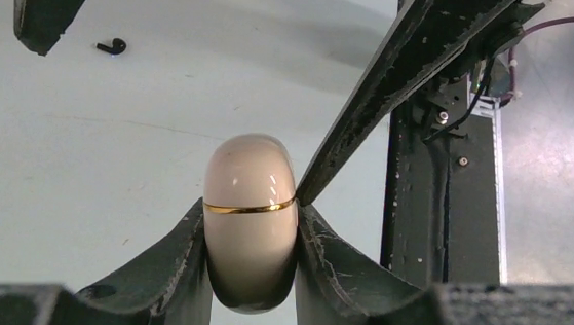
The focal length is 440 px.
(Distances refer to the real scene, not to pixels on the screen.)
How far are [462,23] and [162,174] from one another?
14.59 inches

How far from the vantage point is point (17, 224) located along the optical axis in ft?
1.241

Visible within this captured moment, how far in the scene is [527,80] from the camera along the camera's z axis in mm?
586

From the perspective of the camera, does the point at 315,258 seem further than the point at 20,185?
No

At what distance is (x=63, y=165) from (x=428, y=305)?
435 millimetres

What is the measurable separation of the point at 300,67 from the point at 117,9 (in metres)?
0.218

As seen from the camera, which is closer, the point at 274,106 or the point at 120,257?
the point at 120,257

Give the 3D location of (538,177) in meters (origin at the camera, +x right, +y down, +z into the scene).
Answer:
(0.292, 0.017, 0.530)

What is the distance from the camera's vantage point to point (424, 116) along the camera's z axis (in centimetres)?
51.2

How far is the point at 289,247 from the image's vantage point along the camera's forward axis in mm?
106

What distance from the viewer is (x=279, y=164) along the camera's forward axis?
0.357 ft

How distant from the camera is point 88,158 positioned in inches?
16.36

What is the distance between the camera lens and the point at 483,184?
50.4cm

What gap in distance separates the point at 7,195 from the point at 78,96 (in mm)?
118

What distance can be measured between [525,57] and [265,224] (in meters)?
0.617

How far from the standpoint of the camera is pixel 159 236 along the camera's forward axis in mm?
405

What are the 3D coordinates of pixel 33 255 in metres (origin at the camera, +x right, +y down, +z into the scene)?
(-0.221, 0.081, 0.372)

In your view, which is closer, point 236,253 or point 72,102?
point 236,253

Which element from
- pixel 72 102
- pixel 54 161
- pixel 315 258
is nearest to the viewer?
pixel 315 258

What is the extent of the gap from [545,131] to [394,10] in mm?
241

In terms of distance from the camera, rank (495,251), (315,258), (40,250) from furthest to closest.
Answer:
(495,251) → (40,250) → (315,258)

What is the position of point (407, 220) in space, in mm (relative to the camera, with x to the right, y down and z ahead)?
(124, 60, 469)

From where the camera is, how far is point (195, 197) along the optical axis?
1.400ft
